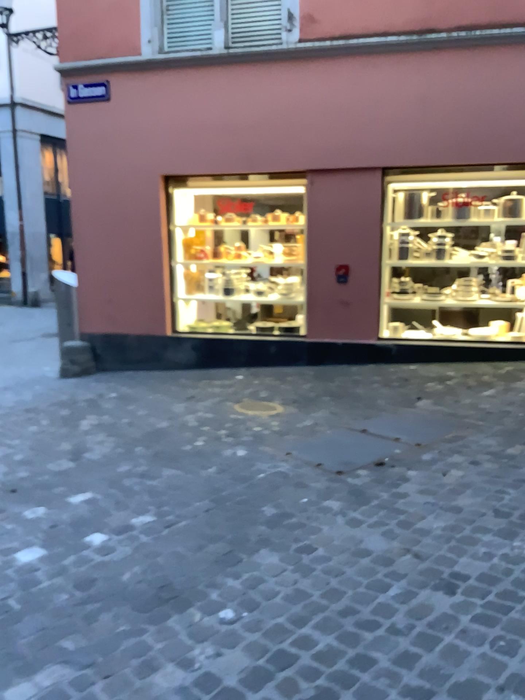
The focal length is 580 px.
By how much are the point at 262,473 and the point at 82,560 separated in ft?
4.03

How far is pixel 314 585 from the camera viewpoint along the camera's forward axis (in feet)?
7.22

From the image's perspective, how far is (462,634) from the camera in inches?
72.8

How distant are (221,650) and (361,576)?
0.63 m

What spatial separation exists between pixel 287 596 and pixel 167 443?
2169mm

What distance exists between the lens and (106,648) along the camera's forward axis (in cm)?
193

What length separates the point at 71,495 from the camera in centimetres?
331

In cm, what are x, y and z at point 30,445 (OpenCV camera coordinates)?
(-170, 76, 428)

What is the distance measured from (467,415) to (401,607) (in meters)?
2.62

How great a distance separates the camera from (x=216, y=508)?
9.82 feet

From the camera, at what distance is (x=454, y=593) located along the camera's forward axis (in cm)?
206

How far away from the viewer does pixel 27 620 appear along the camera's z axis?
212 cm

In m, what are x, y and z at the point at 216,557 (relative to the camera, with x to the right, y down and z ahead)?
(-0.19, 0.91, 2.47)

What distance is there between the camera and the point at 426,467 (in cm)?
336

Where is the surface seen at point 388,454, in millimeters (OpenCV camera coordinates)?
(794, 699, 3654)

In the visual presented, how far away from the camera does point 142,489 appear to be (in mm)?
3320
